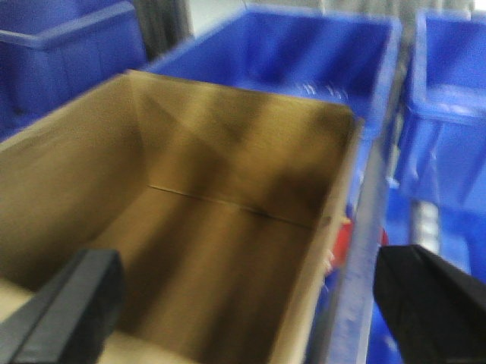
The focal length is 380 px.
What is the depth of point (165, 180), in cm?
59.6
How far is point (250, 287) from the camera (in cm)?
46.0
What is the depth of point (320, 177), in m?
0.479
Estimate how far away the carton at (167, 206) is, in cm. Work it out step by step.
Actual span ≈ 31.5 cm
Edge pixels: (145, 340), (189, 81)
Span in the image = sqrt((189 - 145)^2 + (340 - 81)^2) = 263 px
Distance = focal length * actual span / span in the image = 380 * 31.5 / 263 = 45.5 cm
